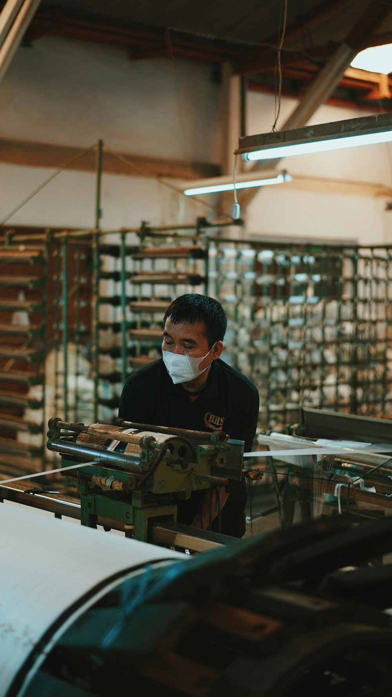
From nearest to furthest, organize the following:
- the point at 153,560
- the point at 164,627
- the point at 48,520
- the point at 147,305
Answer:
1. the point at 164,627
2. the point at 153,560
3. the point at 48,520
4. the point at 147,305

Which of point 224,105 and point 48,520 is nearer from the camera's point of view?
point 48,520

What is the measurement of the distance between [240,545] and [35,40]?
647 cm

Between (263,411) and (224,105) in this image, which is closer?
(263,411)

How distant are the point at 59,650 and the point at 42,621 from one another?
0.08 m

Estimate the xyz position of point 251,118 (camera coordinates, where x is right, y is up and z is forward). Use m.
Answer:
(0.60, 2.51, 7.88)

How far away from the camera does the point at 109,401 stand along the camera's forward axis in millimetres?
5137

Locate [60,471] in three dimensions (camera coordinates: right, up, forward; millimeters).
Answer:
(-326, -294, 1726)

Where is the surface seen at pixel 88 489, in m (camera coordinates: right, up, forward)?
(-0.26, -0.34, 1.73)

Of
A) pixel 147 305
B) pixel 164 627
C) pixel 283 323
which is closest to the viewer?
pixel 164 627

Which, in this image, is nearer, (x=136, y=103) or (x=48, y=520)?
(x=48, y=520)

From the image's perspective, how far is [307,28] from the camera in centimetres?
559

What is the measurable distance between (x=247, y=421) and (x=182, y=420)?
197 mm

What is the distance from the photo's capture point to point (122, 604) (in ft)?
3.29

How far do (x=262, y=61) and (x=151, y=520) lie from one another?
21.3 feet

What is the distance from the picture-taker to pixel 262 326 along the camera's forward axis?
18.5 ft

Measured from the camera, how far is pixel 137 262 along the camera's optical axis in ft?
23.5

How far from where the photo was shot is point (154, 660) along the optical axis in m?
0.86

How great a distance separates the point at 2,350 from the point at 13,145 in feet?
6.74

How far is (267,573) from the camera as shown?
90 centimetres

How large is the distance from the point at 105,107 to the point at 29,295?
1.97m

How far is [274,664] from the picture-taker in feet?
2.62

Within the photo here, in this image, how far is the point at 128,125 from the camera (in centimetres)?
716
